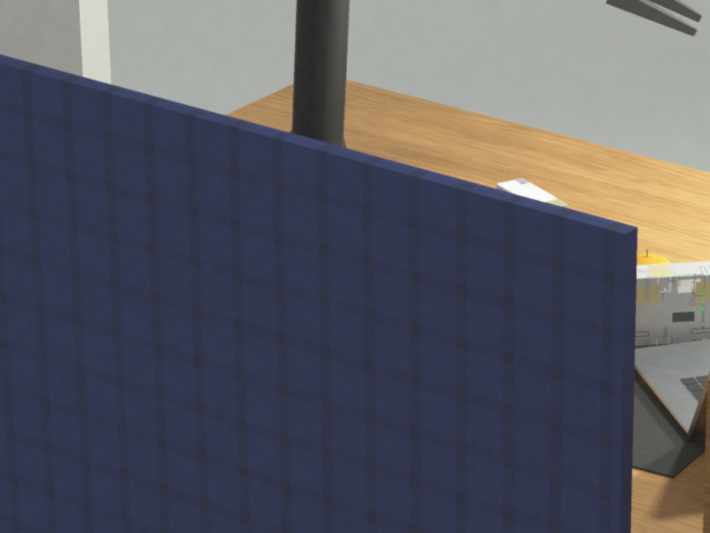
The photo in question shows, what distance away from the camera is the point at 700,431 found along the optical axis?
3638 millimetres

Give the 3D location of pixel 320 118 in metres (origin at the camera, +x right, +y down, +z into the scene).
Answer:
(-0.042, -0.179, 3.966)

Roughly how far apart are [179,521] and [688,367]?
68.7 cm

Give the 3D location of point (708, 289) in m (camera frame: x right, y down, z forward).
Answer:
(0.418, 0.028, 3.866)

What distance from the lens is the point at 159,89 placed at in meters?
6.720

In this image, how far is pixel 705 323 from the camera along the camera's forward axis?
388.4 centimetres

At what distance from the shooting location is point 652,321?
12.715ft

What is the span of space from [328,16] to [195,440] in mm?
717

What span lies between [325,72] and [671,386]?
57.6 centimetres

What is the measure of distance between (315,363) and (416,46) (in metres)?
3.727

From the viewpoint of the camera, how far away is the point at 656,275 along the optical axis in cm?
385.8

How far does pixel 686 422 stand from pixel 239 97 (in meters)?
3.102

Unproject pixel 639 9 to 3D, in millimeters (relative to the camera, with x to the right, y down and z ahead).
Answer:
(343, -309, 3949)

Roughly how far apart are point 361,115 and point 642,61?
2315mm

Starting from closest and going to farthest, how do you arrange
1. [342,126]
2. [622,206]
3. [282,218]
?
[282,218] < [342,126] < [622,206]

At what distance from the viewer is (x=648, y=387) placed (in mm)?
3769

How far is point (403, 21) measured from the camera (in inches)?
278.63

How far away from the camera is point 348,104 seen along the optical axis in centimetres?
464.2

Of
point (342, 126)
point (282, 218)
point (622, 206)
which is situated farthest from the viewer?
point (622, 206)

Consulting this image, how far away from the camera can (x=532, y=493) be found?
3.132m

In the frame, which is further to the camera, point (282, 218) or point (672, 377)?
point (672, 377)

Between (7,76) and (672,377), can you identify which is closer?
(7,76)

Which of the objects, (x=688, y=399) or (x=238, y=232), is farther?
(x=688, y=399)
